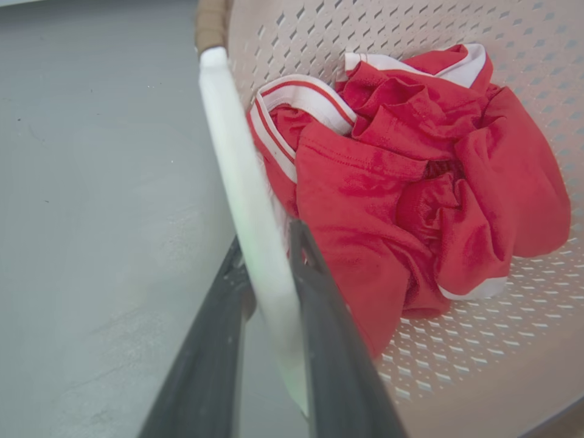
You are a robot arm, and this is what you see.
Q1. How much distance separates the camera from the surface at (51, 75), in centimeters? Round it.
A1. 22

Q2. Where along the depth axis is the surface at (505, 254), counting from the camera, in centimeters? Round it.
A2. 20

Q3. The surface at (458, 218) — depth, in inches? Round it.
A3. 8

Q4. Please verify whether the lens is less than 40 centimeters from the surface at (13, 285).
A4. Yep.

